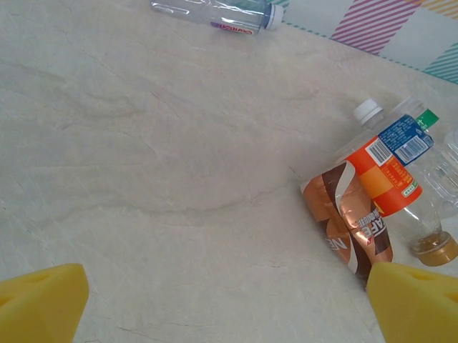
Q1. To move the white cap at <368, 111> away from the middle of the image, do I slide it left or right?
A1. right

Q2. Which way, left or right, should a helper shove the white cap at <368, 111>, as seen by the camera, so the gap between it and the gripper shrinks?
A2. left

